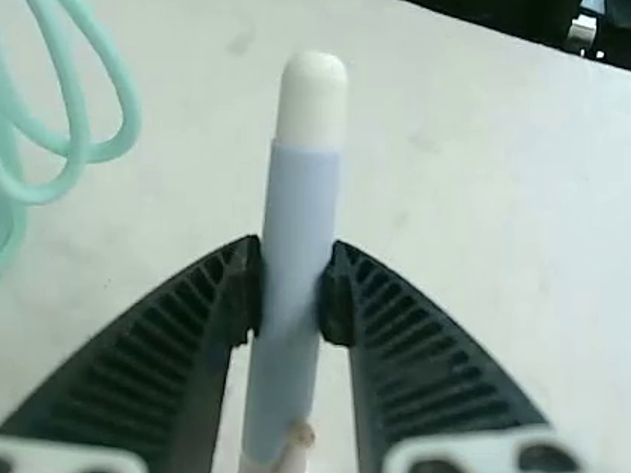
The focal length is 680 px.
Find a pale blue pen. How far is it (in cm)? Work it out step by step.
Location: (294, 190)
Edge pixels: (262, 277), (319, 284)
Span in pixels = sqrt((319 - 262)**2 + (284 - 277)**2) = 57 px
Physical span ~ 1.1 cm
Distance from the camera = focal length * physical span / span in pixels = 680 * 1.1 / 57 = 13.1 cm
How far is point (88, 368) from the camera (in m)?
0.091
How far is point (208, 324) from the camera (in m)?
0.102
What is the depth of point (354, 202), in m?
0.319
